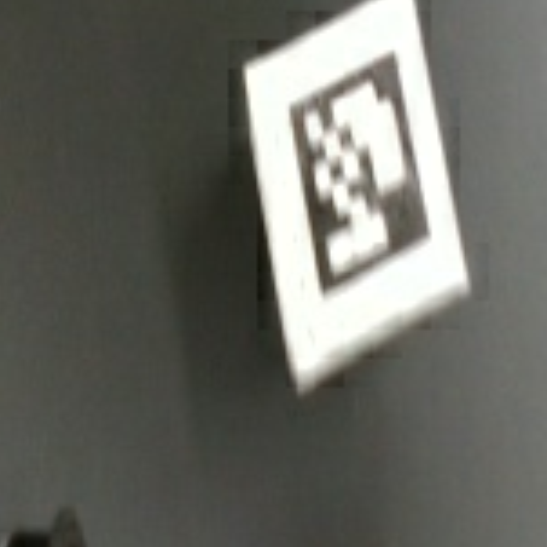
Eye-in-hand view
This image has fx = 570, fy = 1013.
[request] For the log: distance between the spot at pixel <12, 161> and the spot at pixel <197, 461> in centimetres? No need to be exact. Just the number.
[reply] 5
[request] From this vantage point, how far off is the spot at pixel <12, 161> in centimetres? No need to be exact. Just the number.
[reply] 13
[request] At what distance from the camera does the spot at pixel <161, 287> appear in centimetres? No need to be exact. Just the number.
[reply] 12
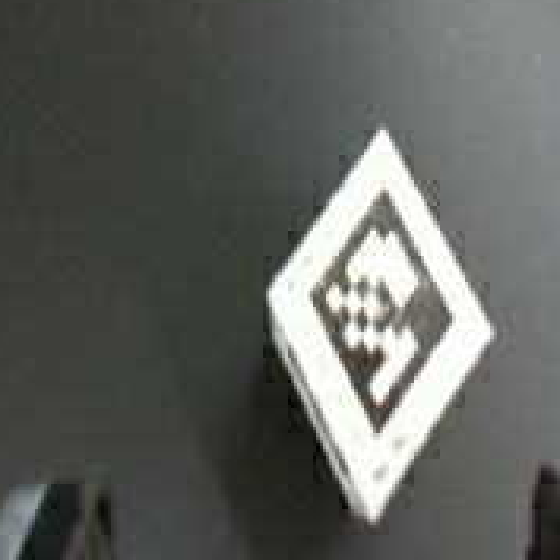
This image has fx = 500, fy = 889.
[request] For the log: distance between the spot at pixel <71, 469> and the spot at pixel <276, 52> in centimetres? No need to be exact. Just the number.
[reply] 8
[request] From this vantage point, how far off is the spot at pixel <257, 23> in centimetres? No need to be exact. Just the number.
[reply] 13
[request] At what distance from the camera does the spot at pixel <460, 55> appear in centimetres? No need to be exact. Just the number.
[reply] 13
